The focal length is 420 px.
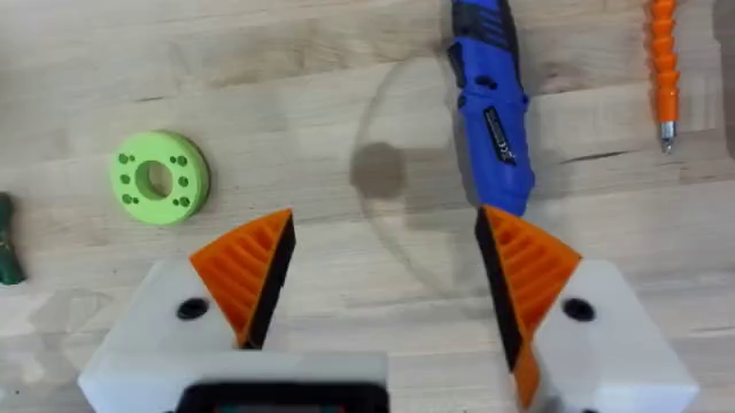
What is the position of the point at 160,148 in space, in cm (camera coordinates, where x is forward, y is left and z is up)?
(38.5, 19.5, 4.8)

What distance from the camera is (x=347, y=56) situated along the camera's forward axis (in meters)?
0.373

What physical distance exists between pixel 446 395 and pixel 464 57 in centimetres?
32.6

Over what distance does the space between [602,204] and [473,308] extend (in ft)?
0.493

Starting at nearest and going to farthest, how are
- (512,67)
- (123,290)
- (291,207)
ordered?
(512,67)
(291,207)
(123,290)

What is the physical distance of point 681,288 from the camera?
1.253ft

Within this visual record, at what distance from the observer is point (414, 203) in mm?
392

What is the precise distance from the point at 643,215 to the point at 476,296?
165 millimetres

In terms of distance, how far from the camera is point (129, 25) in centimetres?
38.7

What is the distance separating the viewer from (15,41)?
0.401 meters

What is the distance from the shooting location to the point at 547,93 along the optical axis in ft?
1.187

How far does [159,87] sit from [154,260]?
0.572 ft

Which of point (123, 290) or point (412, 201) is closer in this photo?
point (412, 201)

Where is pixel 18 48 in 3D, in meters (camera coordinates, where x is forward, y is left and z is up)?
(0.402, 0.339, 0.146)

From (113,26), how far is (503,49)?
35.0 cm

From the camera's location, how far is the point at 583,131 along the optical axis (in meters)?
0.365

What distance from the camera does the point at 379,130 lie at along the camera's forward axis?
382mm

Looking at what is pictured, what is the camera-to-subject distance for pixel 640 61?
1.147ft

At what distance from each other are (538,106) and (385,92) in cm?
13.3

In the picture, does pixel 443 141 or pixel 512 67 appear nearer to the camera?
pixel 512 67

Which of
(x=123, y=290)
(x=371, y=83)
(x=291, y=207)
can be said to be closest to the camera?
(x=371, y=83)

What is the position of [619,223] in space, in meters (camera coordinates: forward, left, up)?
(0.376, -0.221, -0.020)
